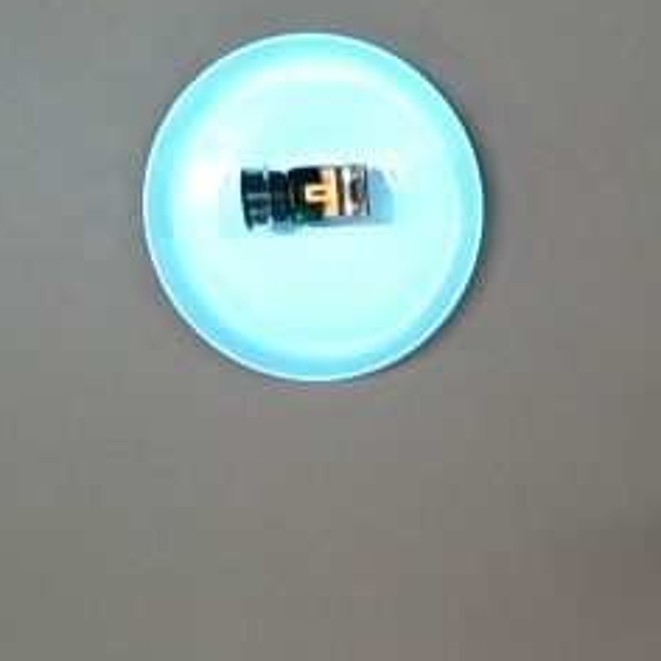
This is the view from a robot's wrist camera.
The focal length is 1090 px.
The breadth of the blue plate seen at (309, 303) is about 18 centimetres.
